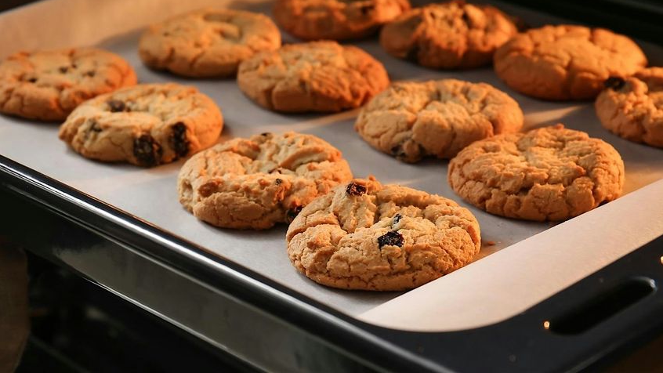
[request] How far into the scene is the raisin cookie at pixel <382, 237>, counting from the camera? Round it.
[reply] 0.70 m
[request] What is the Euclidean distance between the tray handle slot at pixel <601, 306> and the raisin cookie at pixel <382, 237>? Round it.
[reply] 0.12 m
[request] Which is the more faraway one, the point at <156, 210> or the tray handle slot at pixel <601, 306>?
[reply] The point at <156, 210>
[request] What's the depth of the point at <34, 92> in this frame? Round it.
[reply] 0.88 m
[request] How far into the scene is the point at <112, 257>, counting from the camera? Round it.
[reply] 0.66 m
[request] Depth of the point at <342, 220> from the viewer? Round it.
[reply] 0.73 m
[request] How long would a straight line from the point at <34, 92> to the point at <156, 210> be? Round it.
[reply] 0.13 m
[request] How far would I have to move to get from the point at <112, 257> to the point at <342, 220> in a straight line? Round it.
[reply] 0.12 m
